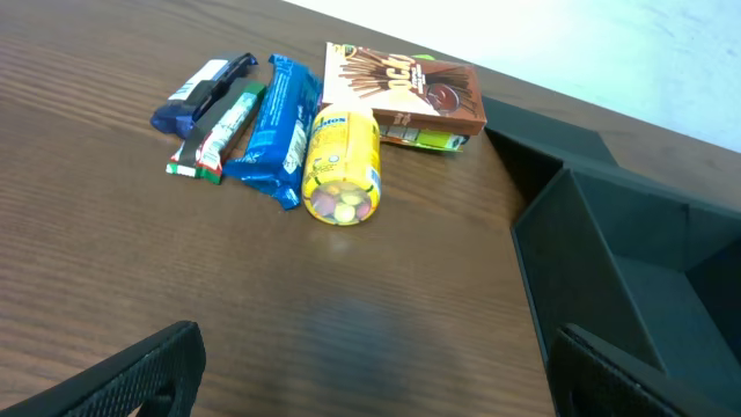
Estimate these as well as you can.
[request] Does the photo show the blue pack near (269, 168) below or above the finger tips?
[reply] Above
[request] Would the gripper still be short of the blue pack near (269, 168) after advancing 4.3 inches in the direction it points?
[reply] Yes
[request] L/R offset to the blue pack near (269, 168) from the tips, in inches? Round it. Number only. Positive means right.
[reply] -3
